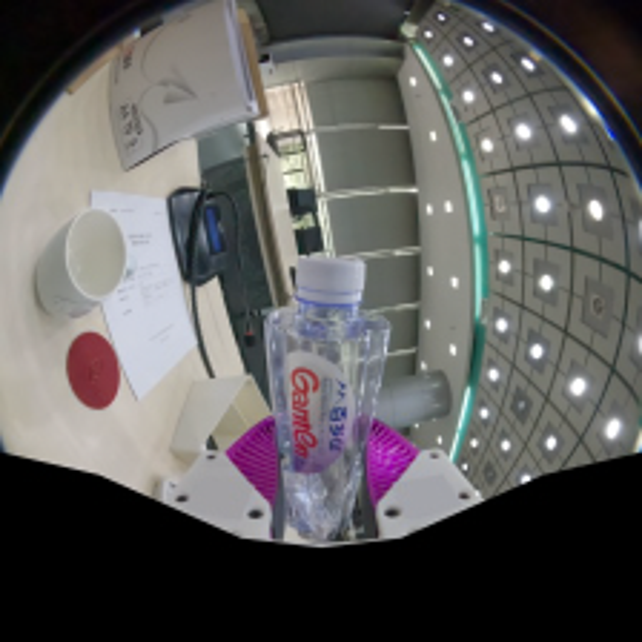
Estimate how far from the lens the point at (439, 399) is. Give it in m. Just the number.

4.308

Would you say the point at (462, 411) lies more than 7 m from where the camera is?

No

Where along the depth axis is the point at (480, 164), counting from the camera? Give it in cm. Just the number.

213.6

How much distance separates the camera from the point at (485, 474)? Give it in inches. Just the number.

104.1

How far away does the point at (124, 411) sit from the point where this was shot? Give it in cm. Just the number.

22.8

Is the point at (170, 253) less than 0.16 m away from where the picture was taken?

No

